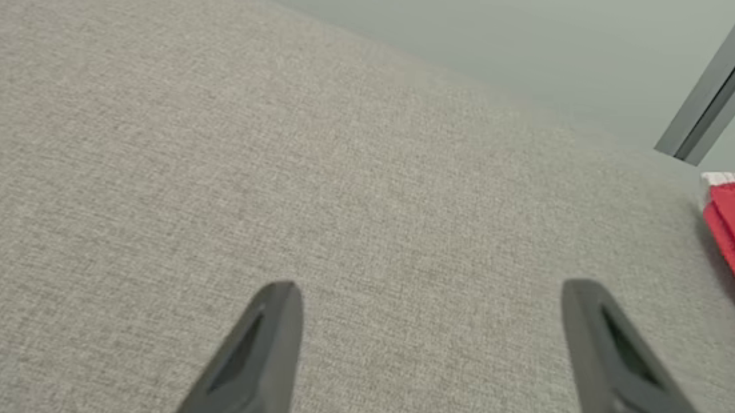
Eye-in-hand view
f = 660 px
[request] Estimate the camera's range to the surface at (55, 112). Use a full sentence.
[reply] Measured from the camera, the surface at (55, 112) is 0.273 m away.
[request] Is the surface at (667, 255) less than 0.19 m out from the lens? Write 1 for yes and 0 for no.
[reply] 0
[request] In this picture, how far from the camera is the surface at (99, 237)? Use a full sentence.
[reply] From the viewpoint of this photo, the surface at (99, 237) is 0.226 m away.
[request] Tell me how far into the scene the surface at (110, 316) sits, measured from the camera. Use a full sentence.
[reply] Measured from the camera, the surface at (110, 316) is 0.203 m away.
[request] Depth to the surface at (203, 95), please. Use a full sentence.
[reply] The surface at (203, 95) has a depth from the camera of 0.314 m.
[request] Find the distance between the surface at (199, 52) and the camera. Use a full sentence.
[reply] By my estimate, the surface at (199, 52) is 0.349 m from the camera.
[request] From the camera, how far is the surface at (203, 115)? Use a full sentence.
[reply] The camera sees the surface at (203, 115) at a depth of 0.300 m.
